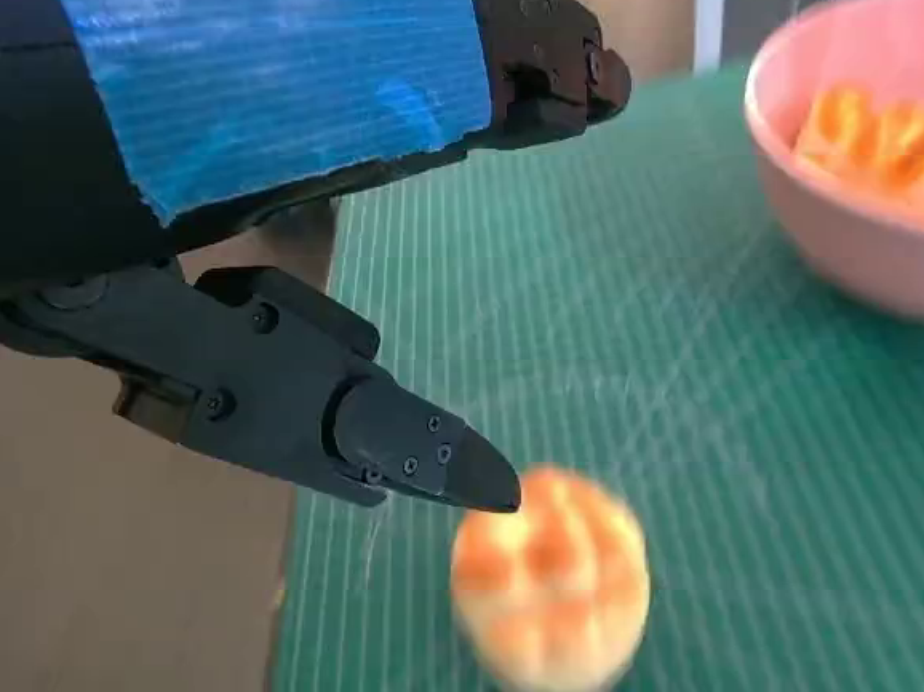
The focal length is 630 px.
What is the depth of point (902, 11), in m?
0.322
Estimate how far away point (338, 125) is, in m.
0.063
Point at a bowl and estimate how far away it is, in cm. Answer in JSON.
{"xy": [891, 251], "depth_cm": 23.4}
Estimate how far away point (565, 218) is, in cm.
40.3
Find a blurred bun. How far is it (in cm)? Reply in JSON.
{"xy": [552, 574], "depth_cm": 20.2}
